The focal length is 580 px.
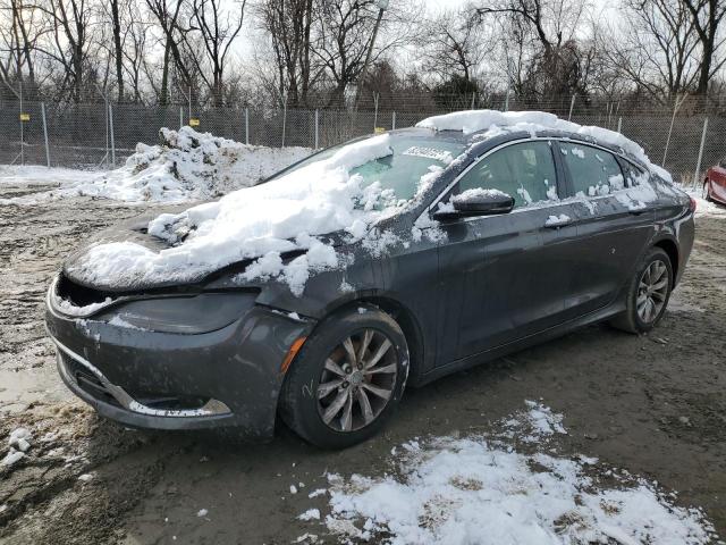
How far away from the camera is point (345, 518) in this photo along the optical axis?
2477mm

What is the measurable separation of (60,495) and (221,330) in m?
1.06

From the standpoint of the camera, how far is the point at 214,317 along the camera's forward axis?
251 cm

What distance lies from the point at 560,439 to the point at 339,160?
2.17 metres

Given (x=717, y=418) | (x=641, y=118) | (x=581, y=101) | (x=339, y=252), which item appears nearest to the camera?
(x=339, y=252)

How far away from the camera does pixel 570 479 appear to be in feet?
9.10

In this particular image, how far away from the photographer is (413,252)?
3.04 meters

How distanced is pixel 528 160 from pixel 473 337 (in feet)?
4.08

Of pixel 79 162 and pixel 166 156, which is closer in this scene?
pixel 166 156

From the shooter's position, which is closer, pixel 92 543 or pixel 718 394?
pixel 92 543

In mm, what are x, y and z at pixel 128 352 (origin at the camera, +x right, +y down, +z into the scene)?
(-1005, 343, 2492)

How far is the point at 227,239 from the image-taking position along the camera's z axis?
2754mm

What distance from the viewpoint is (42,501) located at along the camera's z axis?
255cm

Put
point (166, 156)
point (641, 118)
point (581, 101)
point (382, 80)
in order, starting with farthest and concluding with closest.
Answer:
1. point (382, 80)
2. point (581, 101)
3. point (641, 118)
4. point (166, 156)

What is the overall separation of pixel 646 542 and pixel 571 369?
1.76 meters

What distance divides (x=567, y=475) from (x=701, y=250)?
6843 millimetres

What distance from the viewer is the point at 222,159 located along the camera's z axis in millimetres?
14703

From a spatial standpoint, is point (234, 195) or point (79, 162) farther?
point (79, 162)

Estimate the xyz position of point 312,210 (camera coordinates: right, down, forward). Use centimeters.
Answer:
(-26, -32, 299)

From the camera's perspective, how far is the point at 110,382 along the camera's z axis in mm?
2578

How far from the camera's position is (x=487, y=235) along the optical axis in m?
3.36

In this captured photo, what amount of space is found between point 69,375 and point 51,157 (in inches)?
747

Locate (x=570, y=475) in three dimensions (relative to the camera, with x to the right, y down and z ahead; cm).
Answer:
(100, 98, 281)
